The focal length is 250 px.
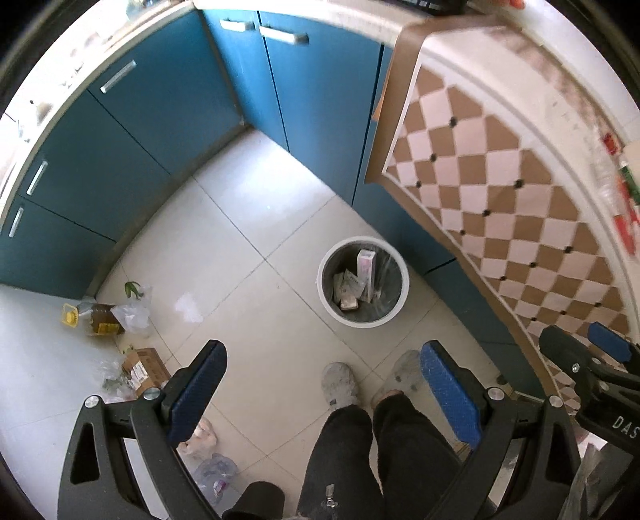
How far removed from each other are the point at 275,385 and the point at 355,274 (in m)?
0.500

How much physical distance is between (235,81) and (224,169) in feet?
1.418

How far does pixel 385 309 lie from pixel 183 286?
0.794 m

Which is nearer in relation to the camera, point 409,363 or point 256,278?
point 409,363

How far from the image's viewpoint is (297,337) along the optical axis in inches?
33.91

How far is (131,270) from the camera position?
0.926m

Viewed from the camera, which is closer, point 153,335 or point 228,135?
point 153,335

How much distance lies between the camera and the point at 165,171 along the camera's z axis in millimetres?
841

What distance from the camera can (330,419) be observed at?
0.619m

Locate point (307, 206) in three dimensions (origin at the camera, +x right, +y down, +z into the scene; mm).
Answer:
(-54, -257, 954)

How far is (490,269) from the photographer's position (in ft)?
1.224

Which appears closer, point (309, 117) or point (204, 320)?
point (309, 117)

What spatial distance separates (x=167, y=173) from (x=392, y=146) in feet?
3.151

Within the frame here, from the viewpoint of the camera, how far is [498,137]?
0.203 meters

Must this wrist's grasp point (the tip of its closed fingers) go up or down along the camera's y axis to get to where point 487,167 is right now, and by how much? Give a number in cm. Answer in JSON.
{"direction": "up", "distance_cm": 17.2}

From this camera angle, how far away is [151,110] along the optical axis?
55.3 centimetres

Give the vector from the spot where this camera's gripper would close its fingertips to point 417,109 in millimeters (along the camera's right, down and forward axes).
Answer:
(137, -264, 142)

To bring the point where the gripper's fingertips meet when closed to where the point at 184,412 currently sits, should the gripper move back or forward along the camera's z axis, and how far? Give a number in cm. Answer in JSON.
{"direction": "back", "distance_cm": 6.4}

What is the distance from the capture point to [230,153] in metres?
1.019

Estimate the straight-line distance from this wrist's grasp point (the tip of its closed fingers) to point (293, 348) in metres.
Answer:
0.771

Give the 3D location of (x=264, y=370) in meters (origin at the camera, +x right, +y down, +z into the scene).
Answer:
(-0.212, 0.368, 0.841)

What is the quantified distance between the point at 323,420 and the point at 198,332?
0.594 metres

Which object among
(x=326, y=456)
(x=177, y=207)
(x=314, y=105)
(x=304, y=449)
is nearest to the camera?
(x=326, y=456)

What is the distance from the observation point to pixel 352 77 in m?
0.324

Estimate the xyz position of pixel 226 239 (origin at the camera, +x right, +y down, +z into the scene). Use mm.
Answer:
(-387, -128, 938)

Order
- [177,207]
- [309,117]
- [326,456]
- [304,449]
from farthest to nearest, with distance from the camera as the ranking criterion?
[177,207] > [304,449] > [309,117] > [326,456]

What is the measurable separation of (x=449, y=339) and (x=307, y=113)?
36.04 inches
